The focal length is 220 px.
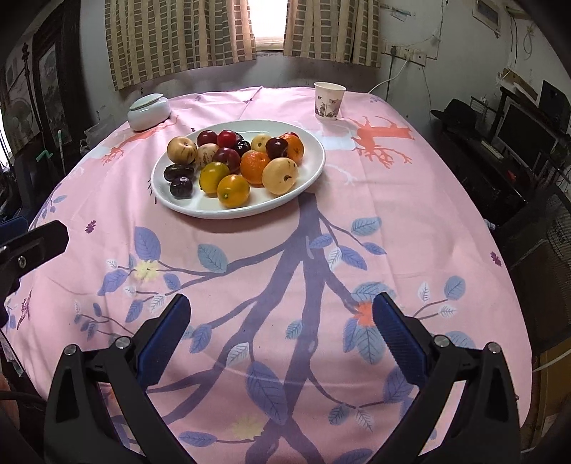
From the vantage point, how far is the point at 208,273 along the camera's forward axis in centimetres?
20.9

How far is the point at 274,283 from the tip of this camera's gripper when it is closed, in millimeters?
74

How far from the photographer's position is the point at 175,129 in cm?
45.3

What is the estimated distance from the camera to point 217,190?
24.3 centimetres

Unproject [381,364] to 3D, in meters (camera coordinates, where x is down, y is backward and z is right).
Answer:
(0.107, -0.142, 0.080)

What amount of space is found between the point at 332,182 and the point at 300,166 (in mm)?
53

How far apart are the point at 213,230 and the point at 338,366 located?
0.191 metres

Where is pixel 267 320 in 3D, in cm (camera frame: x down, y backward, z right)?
(7.5, -17.8, -1.3)

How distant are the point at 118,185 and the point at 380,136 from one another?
518mm

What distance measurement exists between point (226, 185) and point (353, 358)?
0.695 ft

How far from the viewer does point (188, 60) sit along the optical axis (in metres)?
0.779

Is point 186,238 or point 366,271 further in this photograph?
point 186,238

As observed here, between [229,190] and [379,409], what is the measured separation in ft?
0.839

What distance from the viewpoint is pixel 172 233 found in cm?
24.0

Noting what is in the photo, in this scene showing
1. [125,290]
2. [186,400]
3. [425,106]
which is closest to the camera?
[186,400]

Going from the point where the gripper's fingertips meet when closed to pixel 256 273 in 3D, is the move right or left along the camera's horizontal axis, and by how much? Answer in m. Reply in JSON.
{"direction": "left", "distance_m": 0.026}

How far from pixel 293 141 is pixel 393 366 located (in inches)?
11.44

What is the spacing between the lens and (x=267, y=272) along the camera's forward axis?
21.0cm

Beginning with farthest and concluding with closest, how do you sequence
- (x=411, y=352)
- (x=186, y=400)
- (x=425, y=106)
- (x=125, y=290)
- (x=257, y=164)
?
(x=425, y=106) > (x=257, y=164) > (x=125, y=290) > (x=186, y=400) > (x=411, y=352)

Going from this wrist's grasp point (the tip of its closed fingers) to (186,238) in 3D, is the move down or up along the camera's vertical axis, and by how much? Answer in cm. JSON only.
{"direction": "up", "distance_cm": 3.0}

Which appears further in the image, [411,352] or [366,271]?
[366,271]

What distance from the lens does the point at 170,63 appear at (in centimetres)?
83.1

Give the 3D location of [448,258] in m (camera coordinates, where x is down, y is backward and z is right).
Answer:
(0.030, -0.204, 0.195)

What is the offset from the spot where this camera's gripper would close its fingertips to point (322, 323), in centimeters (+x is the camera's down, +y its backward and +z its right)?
(4.0, -4.5, 3.3)

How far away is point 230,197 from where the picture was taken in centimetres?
23.4

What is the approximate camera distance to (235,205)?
24.3cm

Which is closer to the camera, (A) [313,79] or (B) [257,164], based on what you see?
(B) [257,164]
